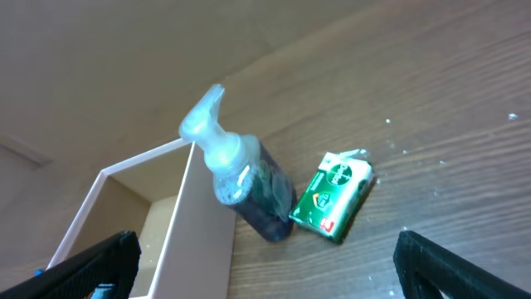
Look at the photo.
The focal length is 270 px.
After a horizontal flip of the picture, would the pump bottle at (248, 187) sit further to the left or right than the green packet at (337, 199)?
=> Right
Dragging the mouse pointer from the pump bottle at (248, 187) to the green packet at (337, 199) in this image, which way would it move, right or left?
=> Right
